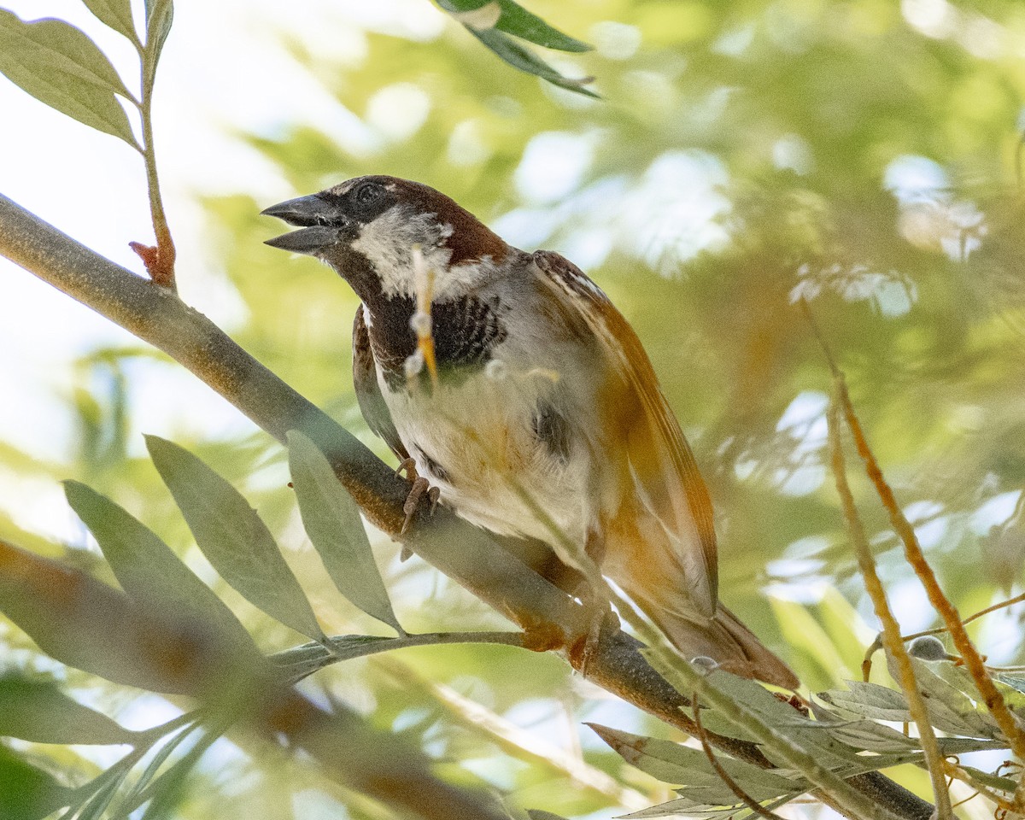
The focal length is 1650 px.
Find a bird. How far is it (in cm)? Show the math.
Pixel: (524, 401)
Edges: (328, 188), (791, 688)
Apparent span = √((791 - 328)² + (688 - 188)²) = 681 px
True span ≈ 12.8 cm
Distance = focal length · true span / apparent span = 1650 · 12.8 / 681 = 31.0 cm
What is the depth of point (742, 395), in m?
0.287
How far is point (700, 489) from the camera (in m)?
0.290
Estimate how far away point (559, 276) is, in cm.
31.0
